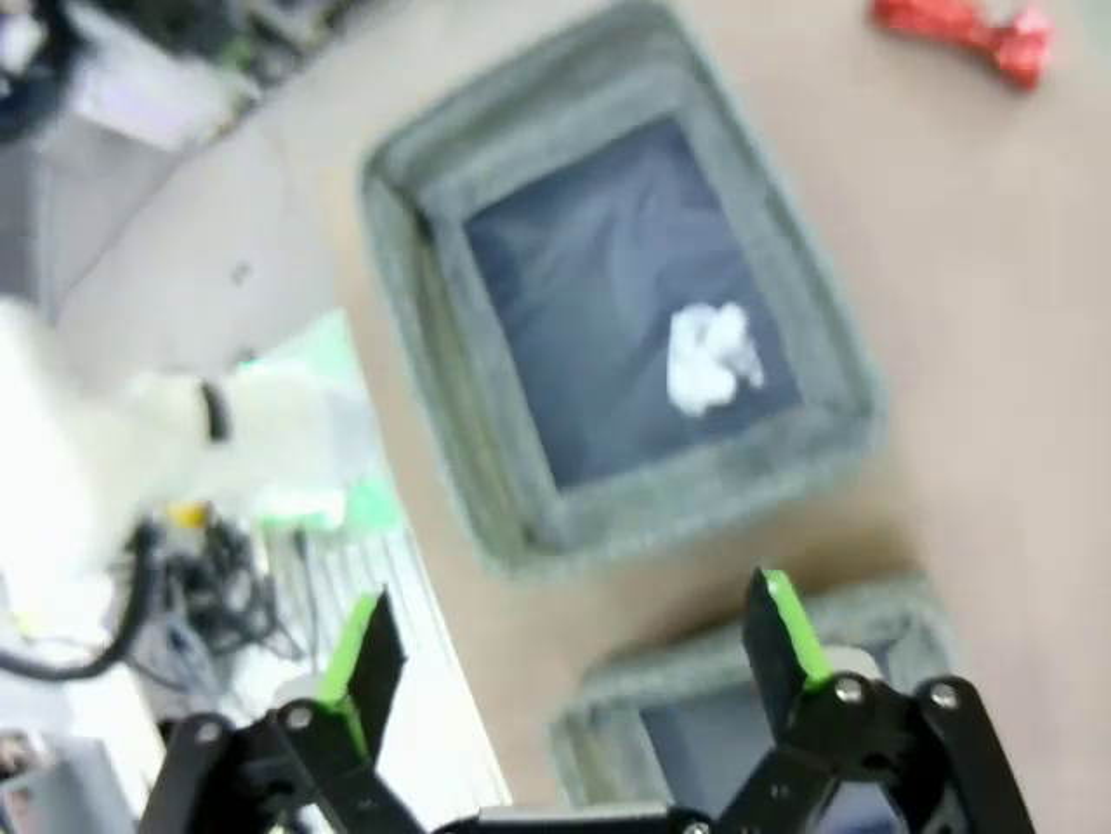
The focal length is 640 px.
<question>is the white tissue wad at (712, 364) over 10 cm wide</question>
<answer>No.</answer>
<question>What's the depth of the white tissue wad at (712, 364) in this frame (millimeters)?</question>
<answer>It's 344 mm away.</answer>
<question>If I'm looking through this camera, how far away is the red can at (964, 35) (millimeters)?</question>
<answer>Approximately 266 mm.</answer>
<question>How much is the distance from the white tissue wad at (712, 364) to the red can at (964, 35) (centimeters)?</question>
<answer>Around 26.7 cm, point to point.</answer>
